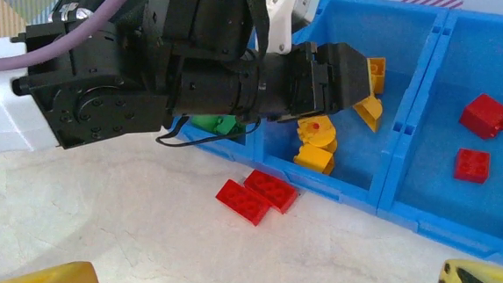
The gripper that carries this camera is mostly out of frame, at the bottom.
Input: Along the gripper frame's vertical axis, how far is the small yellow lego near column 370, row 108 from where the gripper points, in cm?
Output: 7.7 down
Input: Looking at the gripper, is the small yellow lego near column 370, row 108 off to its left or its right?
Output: right
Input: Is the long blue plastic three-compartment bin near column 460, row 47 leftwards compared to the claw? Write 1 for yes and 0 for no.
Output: 0
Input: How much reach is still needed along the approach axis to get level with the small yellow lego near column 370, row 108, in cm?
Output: 35.5
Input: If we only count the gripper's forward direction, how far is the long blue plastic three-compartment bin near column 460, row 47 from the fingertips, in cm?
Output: 35.2
